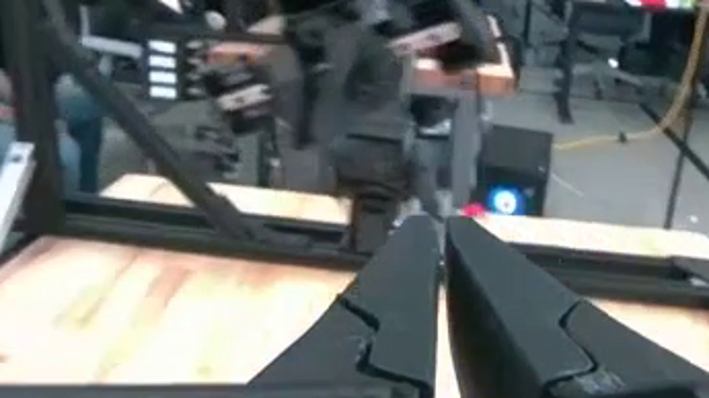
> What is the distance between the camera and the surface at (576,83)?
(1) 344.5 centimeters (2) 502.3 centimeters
(2)
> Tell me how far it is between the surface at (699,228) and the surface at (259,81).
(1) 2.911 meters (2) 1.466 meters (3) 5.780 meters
(1)
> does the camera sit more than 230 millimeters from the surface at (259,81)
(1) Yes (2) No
(1)
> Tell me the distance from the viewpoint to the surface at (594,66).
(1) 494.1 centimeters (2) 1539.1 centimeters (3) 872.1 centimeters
(1)
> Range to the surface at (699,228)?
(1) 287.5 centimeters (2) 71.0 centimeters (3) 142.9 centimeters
(1)
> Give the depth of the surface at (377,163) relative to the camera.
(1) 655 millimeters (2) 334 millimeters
(1)
